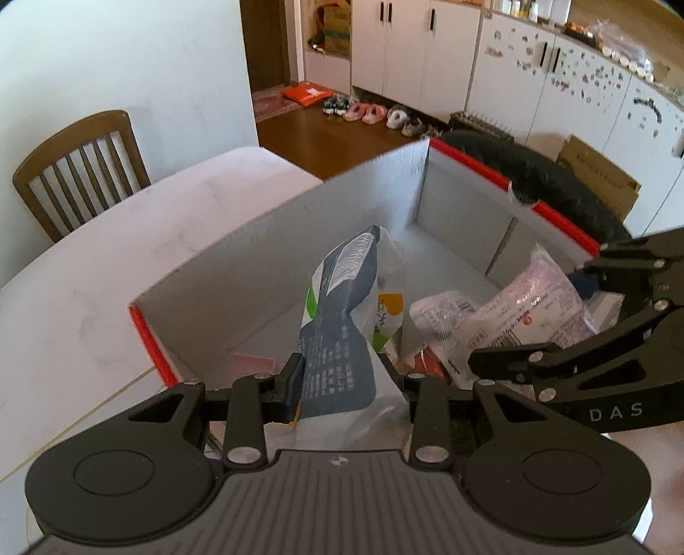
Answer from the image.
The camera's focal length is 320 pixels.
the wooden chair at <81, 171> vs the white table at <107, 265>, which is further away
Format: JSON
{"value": "wooden chair"}
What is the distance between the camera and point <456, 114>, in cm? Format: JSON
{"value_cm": 149.8}
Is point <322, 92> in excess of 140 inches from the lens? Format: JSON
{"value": false}
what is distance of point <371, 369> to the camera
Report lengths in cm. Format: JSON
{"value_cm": 10.0}
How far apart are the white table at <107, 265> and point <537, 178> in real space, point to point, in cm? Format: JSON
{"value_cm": 57.9}
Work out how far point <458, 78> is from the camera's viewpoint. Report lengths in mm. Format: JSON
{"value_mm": 1431}
